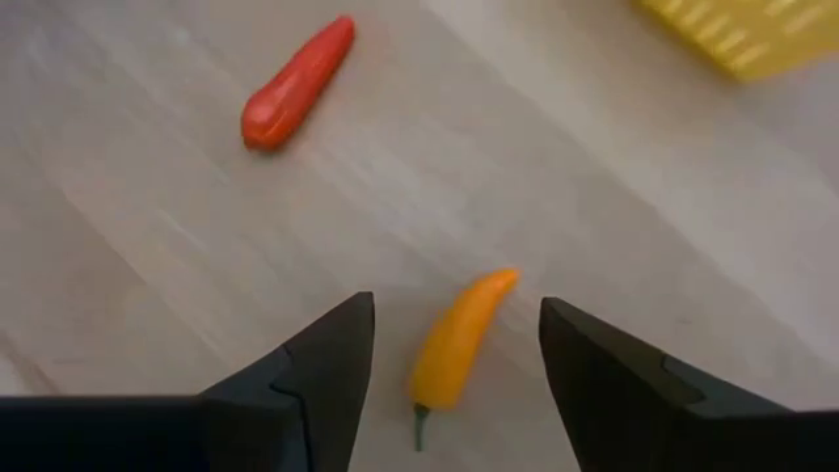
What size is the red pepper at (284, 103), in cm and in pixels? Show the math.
Real span ≈ 5.4 cm
Edge pixels: (245, 143), (354, 33)
Apparent span = sqrt((354 - 245)^2 + (143 - 33)^2) = 155 px
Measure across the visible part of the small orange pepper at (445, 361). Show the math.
Real span ≈ 5.6 cm
Edge pixels: (414, 425), (489, 273)
Apparent span = sqrt((489 - 414)^2 + (425 - 273)^2) = 169 px
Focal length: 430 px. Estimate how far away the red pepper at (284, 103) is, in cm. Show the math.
Distance = focal length * real span / apparent span = 430 * 5.4 / 155 = 15.0 cm
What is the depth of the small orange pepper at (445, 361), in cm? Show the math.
Distance = focal length * real span / apparent span = 430 * 5.6 / 169 = 14.2 cm
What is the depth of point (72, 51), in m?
0.156
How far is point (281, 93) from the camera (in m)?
0.140
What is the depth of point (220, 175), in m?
0.150
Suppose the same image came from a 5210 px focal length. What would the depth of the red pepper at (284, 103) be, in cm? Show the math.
Distance = focal length * real span / apparent span = 5210 * 5.4 / 155 = 181.5 cm
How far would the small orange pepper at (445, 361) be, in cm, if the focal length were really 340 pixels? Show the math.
Distance = focal length * real span / apparent span = 340 * 5.6 / 169 = 11.3 cm
